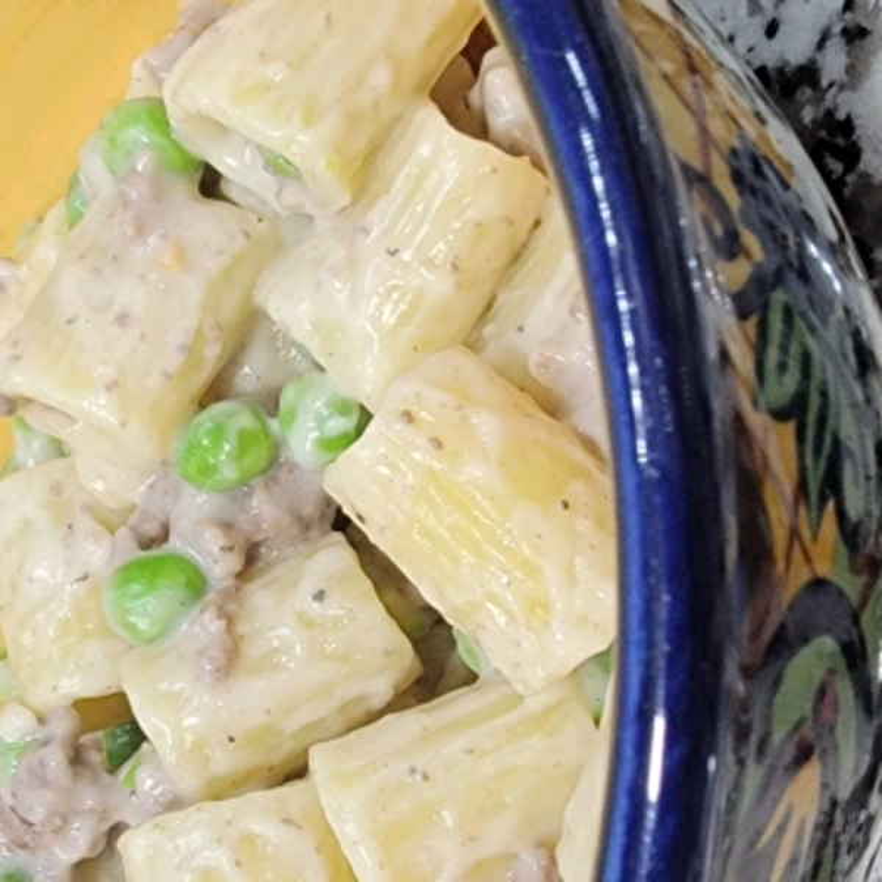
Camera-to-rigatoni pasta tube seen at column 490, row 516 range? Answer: 7.1 inches
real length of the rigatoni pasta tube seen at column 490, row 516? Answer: 1.0 inches
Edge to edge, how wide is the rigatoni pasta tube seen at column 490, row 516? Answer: 0.7 inches
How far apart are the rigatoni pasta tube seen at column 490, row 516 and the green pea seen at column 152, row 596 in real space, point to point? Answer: 1.5 inches
